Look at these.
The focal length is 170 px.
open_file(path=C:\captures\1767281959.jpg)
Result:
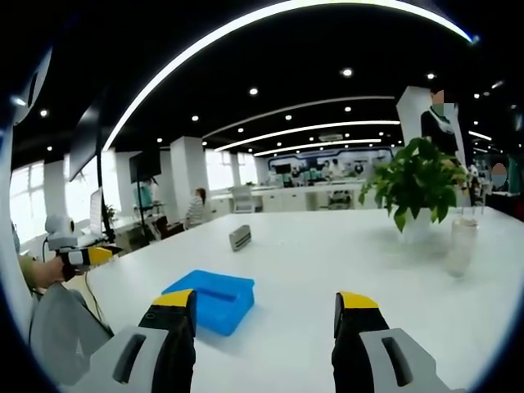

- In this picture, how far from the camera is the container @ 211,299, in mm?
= 336
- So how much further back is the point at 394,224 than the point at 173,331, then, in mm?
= 549
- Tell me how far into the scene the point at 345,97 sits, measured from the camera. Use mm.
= 2805
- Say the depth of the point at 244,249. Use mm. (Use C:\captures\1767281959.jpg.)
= 634
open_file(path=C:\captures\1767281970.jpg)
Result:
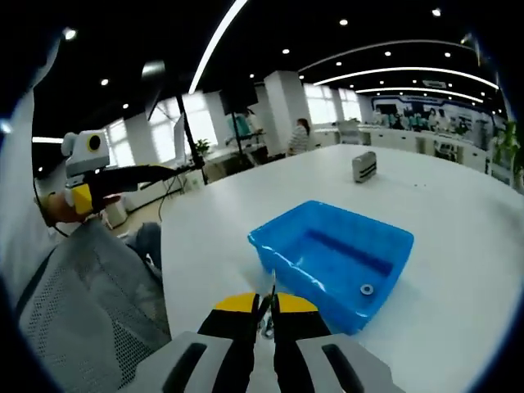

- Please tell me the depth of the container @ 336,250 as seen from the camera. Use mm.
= 220
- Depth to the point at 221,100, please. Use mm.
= 1829
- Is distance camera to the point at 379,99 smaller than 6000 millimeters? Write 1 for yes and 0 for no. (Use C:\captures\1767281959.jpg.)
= 1
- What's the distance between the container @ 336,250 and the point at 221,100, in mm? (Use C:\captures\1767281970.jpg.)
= 2249
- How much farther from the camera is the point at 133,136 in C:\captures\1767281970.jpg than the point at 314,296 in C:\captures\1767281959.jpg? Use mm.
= 2768
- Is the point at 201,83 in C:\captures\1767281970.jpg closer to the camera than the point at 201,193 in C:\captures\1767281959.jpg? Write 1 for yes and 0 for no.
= 0
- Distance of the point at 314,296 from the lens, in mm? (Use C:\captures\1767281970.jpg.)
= 140
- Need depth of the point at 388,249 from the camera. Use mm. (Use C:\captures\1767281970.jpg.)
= 161
